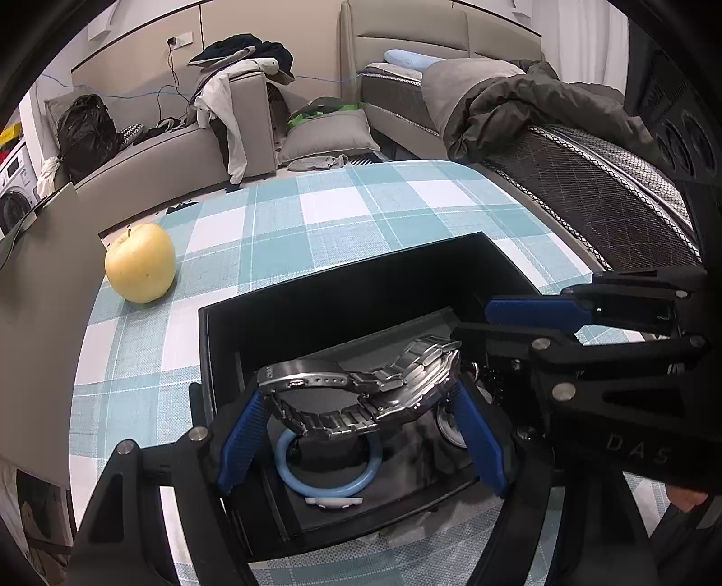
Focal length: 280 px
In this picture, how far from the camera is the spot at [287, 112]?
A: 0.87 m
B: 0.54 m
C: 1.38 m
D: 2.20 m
C
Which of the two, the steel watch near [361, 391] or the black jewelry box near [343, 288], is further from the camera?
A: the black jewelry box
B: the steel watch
A
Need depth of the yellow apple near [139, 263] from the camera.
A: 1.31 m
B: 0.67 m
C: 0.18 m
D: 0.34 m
C
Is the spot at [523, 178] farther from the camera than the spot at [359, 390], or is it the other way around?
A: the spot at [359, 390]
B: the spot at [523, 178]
B
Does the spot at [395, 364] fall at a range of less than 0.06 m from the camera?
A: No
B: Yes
A
